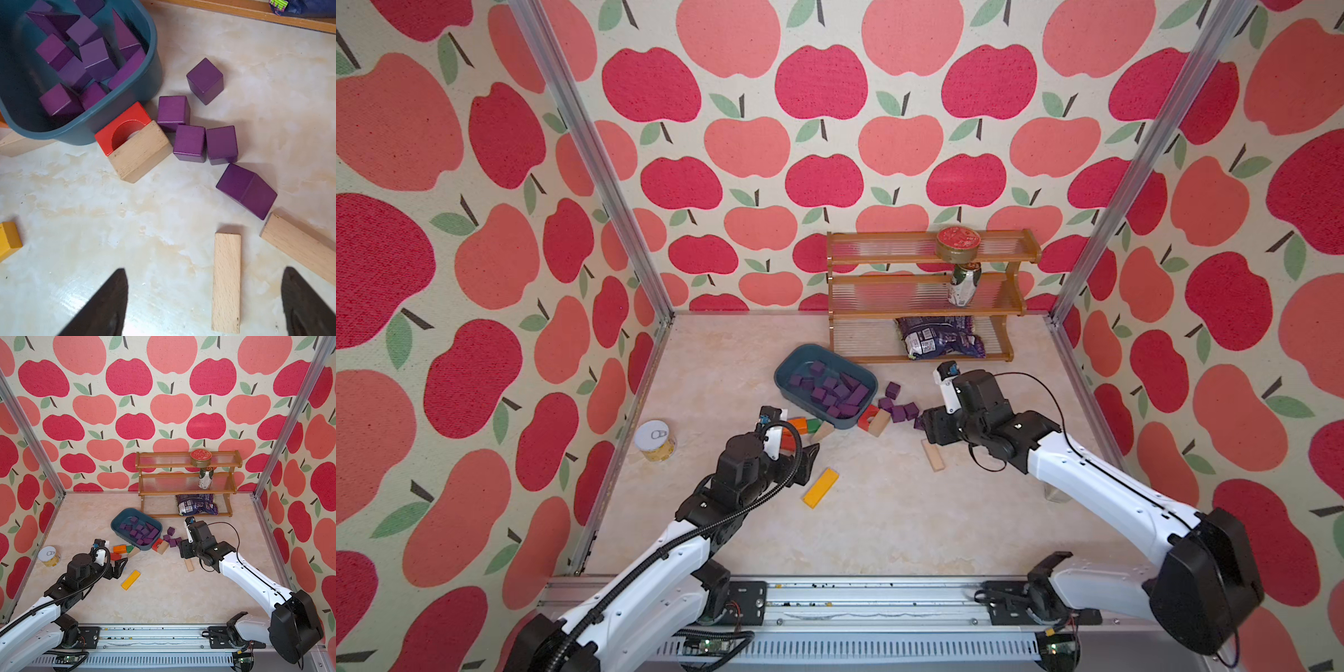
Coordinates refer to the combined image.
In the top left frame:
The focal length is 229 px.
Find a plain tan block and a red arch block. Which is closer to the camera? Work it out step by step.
Plain tan block: pixel (226, 283), depth ≈ 20.8 cm
Red arch block: pixel (122, 124), depth ≈ 24.0 cm
Compare the depths: 20.8 < 24.0
Closer to the camera: plain tan block
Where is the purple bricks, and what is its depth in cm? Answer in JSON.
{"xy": [246, 189], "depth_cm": 21.1}
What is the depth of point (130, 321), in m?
0.218
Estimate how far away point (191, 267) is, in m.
0.225
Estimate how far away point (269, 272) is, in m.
0.218
